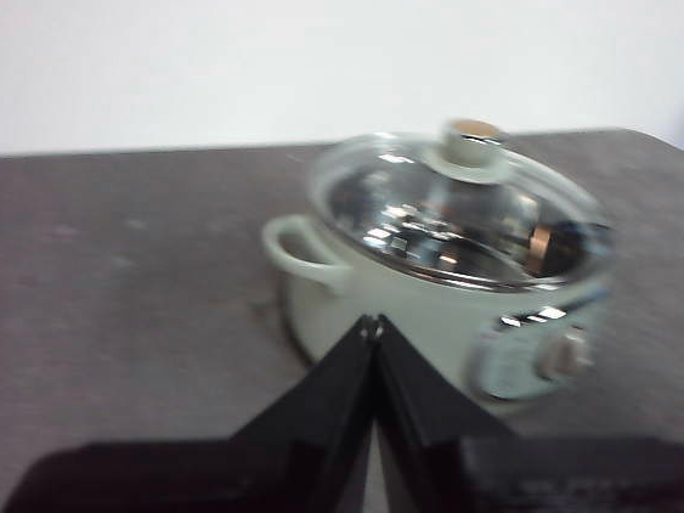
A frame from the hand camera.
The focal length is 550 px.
How far in front of the tool tip does the knob at pixel column 564, row 358 sit along the approach axis, ignoring sideways offset?
Around 18.9 cm forward.

In this image, how far are the gripper's fingertips from the pot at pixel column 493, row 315?
It measures 21.4 cm.

you need to point at the knob at pixel column 564, row 358 - up or down in your camera picture?
I'd say down.

What lateral correction lines the TCP up with the knob at pixel column 564, row 358?
I'd say 12.4 cm right.

